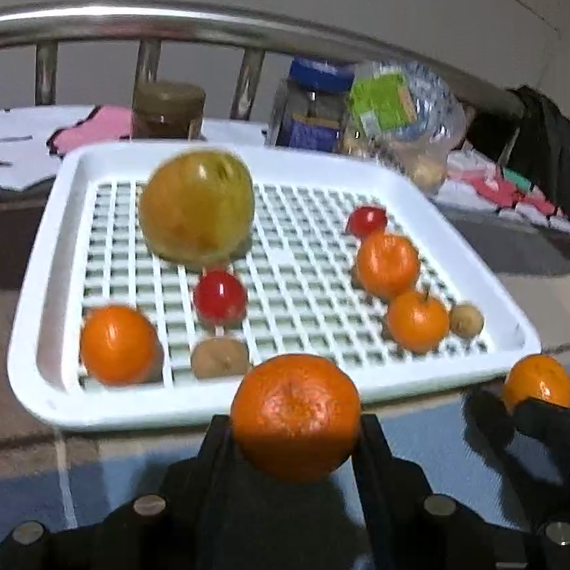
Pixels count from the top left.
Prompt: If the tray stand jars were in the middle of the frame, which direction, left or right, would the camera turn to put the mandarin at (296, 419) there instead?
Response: Right

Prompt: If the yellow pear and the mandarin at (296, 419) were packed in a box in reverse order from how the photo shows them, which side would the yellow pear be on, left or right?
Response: Right

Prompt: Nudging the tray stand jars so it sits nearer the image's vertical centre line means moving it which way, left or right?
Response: Right

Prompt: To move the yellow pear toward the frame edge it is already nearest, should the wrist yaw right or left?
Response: Right

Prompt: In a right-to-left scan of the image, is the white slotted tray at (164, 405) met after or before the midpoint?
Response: After

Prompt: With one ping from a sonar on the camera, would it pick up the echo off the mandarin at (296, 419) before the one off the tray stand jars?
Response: Yes

